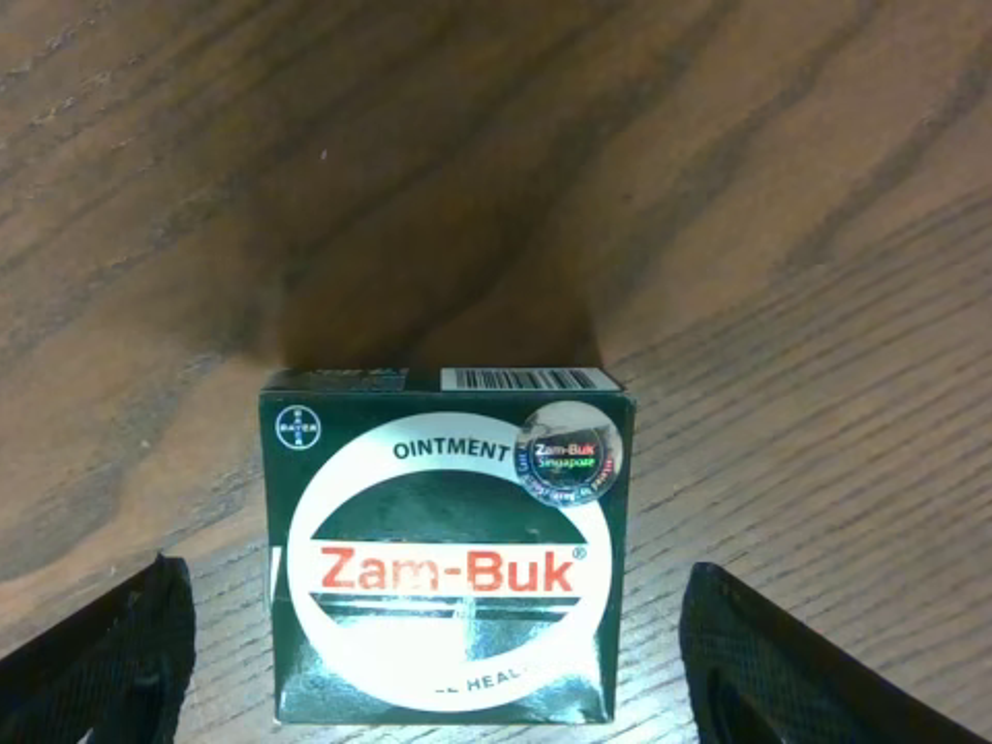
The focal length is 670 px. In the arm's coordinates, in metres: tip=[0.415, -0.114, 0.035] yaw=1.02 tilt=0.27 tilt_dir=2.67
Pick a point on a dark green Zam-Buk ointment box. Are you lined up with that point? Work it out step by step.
Dark green Zam-Buk ointment box: at (449, 472)
Spot straight below the gripper: (438, 557)
Offset right in the image ≈ 0.002 m
Offset up in the image ≈ 0.015 m
Image right, in the arm's axes = (cos(yaw), sin(yaw)) = (cos(1.02), sin(1.02)) = (0.523, 0.852)
Image up, in the arm's axes = (-sin(yaw), cos(yaw)) = (-0.852, 0.523)
Move = offset right × image right + offset up × image up = 0.002 × (0.523, 0.852) + 0.015 × (-0.852, 0.523) = (-0.012, 0.010) m
Goal = tip + move = (0.415, -0.114) + (-0.012, 0.010) = (0.403, -0.104) m
Distance to move = √((-0.012)² + 0.010²) = 0.016 m
Lined up (within 0.02 m)? 0.016 < 0.02, so yes
